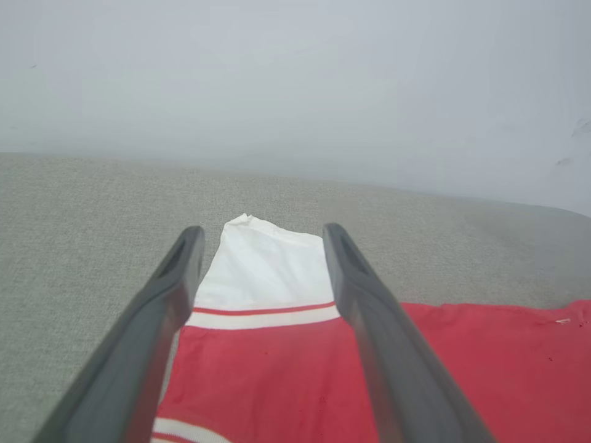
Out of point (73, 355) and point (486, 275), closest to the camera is point (73, 355).
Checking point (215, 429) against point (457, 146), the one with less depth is point (215, 429).
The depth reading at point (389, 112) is 548 mm.
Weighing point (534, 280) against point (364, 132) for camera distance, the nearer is point (534, 280).
